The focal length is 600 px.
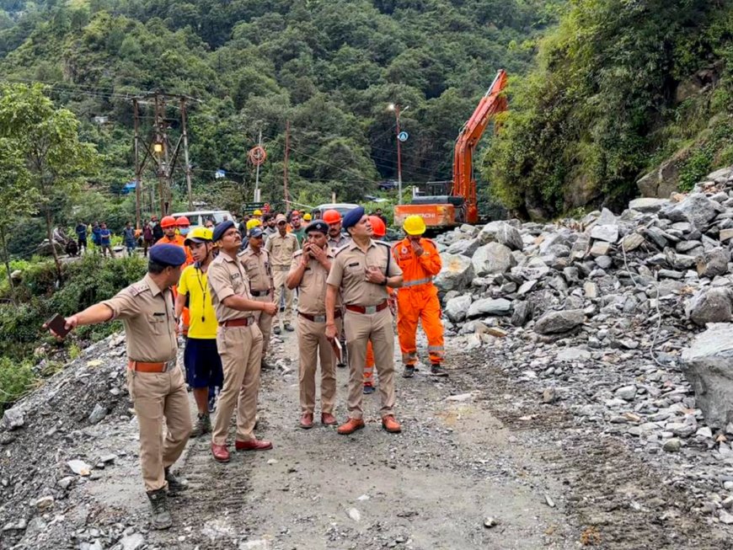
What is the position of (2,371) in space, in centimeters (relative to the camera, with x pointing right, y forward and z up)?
(-790, 1308, -211)

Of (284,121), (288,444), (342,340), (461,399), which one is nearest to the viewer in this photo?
(288,444)

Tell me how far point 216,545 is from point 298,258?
260 cm

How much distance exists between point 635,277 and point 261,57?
65.5m

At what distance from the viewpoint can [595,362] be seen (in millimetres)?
6484

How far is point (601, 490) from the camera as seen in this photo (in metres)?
4.07

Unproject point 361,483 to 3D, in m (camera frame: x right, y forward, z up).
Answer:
(-0.03, 4.35, -1.51)

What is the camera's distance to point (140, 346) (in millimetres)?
3898

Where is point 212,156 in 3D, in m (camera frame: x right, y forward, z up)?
(-12.28, 48.03, 9.48)

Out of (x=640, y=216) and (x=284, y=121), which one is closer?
(x=640, y=216)

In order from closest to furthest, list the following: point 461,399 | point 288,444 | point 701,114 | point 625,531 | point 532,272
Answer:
point 625,531
point 288,444
point 461,399
point 532,272
point 701,114

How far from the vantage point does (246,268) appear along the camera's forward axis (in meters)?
6.75

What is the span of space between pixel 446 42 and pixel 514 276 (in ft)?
222

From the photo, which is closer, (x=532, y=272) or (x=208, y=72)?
(x=532, y=272)

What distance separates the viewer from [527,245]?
1130 cm

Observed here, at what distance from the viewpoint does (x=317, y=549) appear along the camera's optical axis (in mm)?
3557

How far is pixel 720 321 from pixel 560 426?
230 centimetres

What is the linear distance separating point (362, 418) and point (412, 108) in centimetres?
5324

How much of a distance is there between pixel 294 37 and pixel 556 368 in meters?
68.2

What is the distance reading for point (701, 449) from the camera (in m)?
4.47

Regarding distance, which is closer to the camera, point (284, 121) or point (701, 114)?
point (701, 114)

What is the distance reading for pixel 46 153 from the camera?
18234 mm

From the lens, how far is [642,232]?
860 cm
